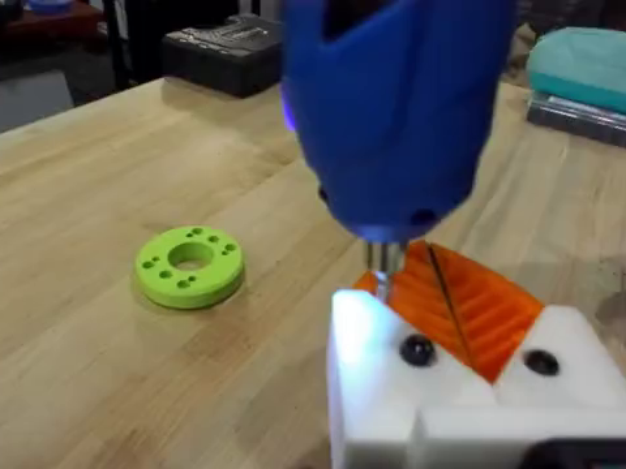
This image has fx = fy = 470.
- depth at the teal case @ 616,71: 700 mm.
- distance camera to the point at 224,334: 363 mm.
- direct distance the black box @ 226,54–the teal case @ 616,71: 574 mm.
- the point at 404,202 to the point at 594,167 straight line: 653 mm.
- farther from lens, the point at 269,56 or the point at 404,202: The point at 269,56.
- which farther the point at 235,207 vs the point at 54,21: The point at 54,21.
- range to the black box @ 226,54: 705 mm.
